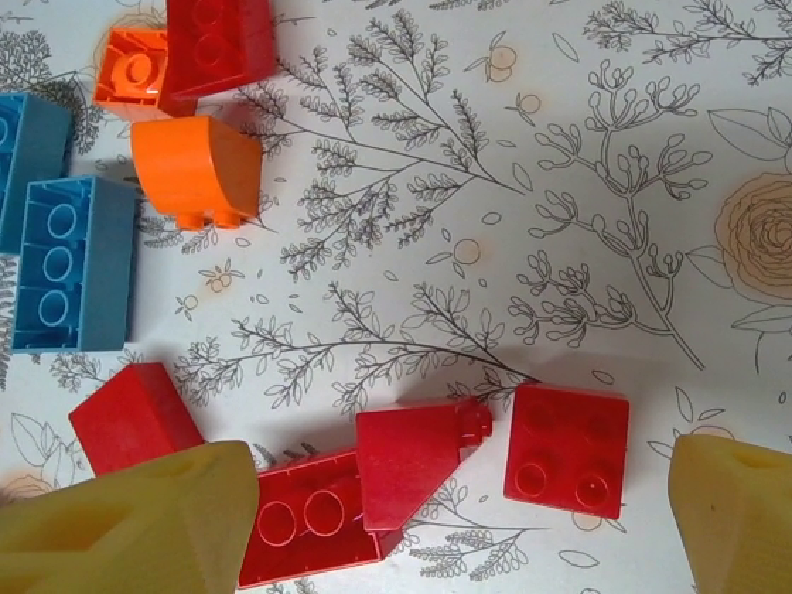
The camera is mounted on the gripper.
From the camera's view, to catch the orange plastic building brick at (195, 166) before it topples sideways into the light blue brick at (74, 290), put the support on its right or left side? left
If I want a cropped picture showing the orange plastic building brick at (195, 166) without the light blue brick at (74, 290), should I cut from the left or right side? left
